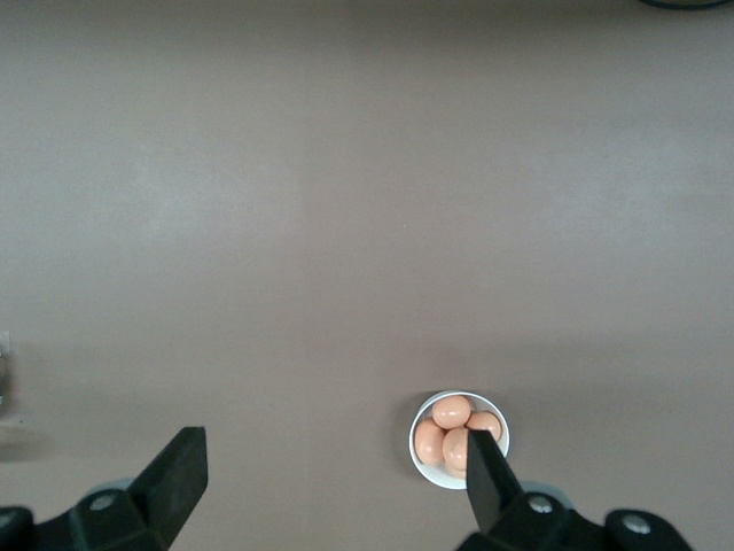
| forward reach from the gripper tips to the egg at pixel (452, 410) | 34.0 cm |
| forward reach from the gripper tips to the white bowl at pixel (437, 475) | 34.0 cm |
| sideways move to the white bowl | 9.5 cm right |
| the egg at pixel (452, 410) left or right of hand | right |
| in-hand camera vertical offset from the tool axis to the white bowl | 21.8 cm down |
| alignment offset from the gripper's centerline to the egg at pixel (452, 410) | 11.1 cm right and 13.6 cm down |
